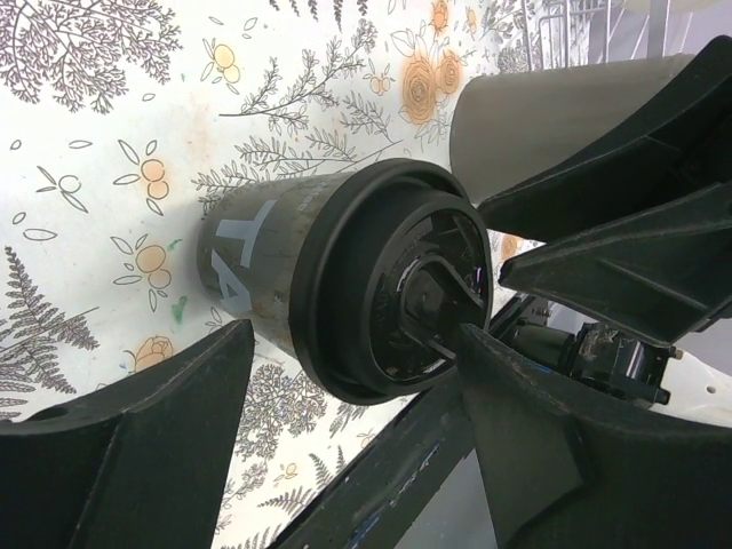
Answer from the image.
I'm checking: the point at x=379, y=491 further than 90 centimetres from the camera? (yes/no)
no
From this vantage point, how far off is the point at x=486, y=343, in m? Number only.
0.121
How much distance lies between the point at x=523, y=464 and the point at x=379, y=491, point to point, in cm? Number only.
30.7
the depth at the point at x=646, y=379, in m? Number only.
0.403
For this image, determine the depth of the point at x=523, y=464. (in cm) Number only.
9.0
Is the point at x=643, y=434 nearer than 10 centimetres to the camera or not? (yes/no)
yes
